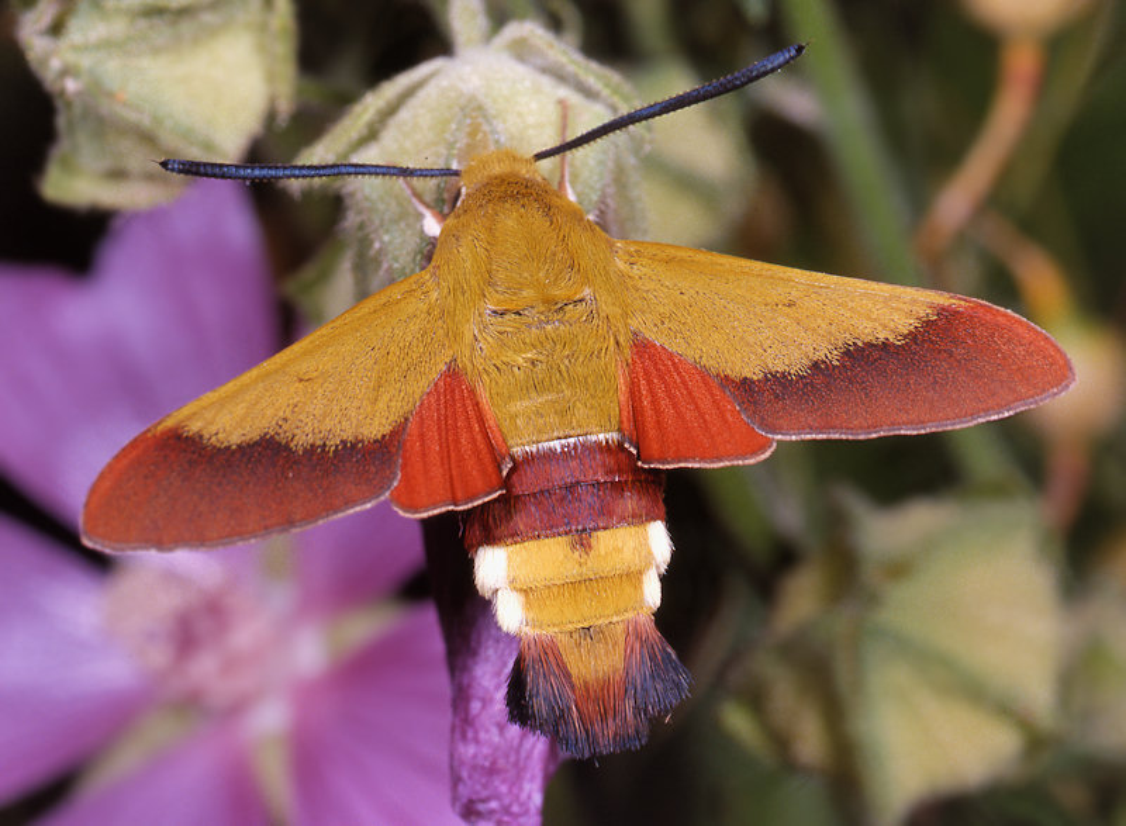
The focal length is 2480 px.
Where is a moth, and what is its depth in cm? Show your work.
Position in the image: (562, 413)
Edge pixels: (90, 490), (1047, 342)
Span in pixels = sqrt((1047 - 90)^2 + (490 - 342)^2) = 968 px
True span: about 3.9 cm
Depth = focal length * true span / span in pixels = 2480 * 3.9 / 968 = 10.0 cm
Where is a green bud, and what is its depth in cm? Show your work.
Position in the image: (458, 132)
Edge pixels: (297, 296), (612, 73)
Span in pixels = sqrt((612 - 297)^2 + (296 - 73)^2) = 386 px
True span: about 1.7 cm
Depth = focal length * true span / span in pixels = 2480 * 1.7 / 386 = 10.9 cm
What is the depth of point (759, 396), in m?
0.10
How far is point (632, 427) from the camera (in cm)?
10.1
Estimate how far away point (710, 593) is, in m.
0.13
